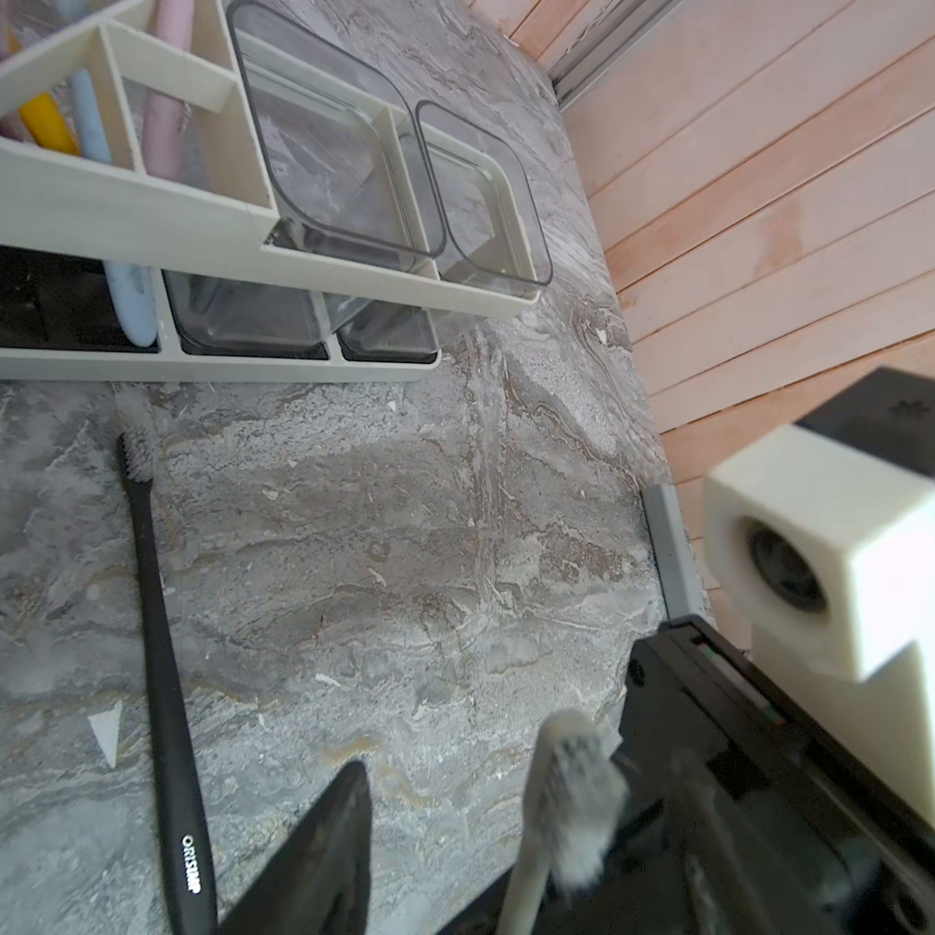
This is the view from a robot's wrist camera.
quick check: the pink toothbrush @ (166,111) left or right of the tool tip Answer: left
find the forward offset of the black toothbrush @ (187,868) from the fingertips along the gripper's pointing direction
(Unit: m) Roughly is fine. Digits only. Answer: 0.05
Does the robot need to move its hand up or down, as its camera sees things, to point at the black toothbrush @ (187,868)? Answer: down
What's the distance to the pink toothbrush @ (166,111) from the camera position, in m? Roughly is fine. Digits only. Answer: 0.15
